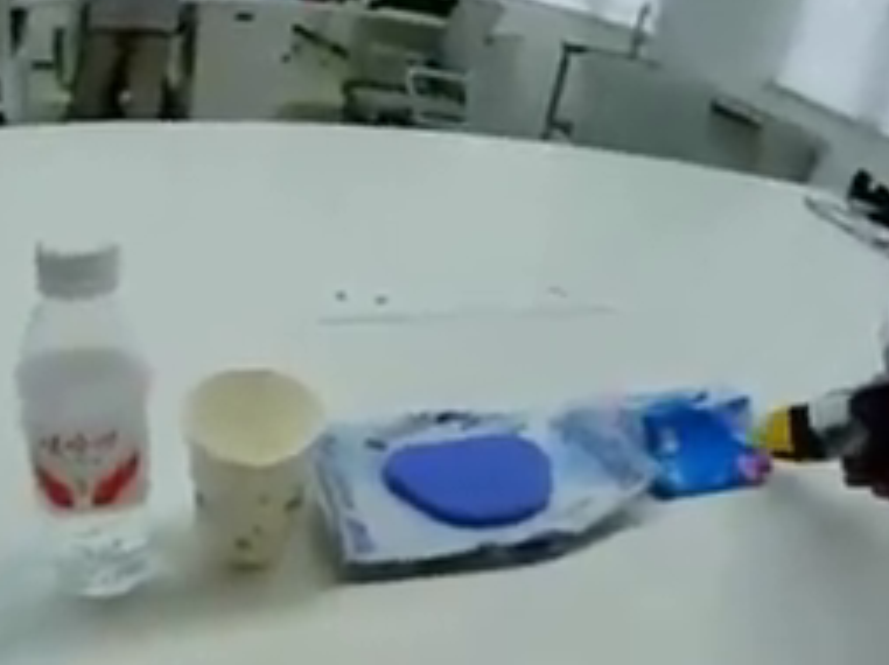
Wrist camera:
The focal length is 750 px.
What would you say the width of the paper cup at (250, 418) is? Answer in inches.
2.2 in or so.

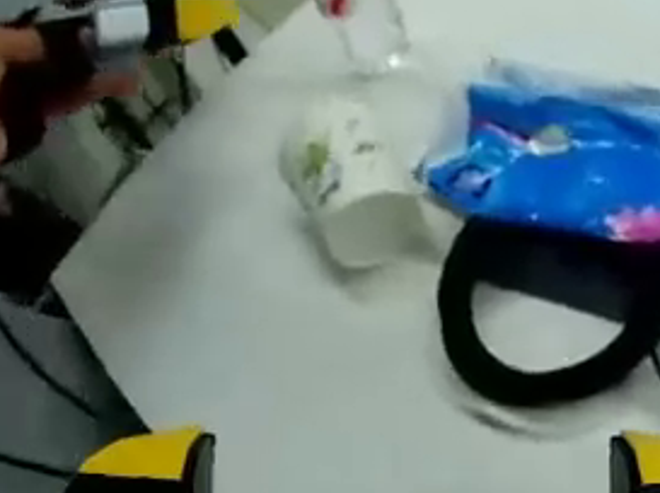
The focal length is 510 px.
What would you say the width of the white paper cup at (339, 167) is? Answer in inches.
2.1 in or so.

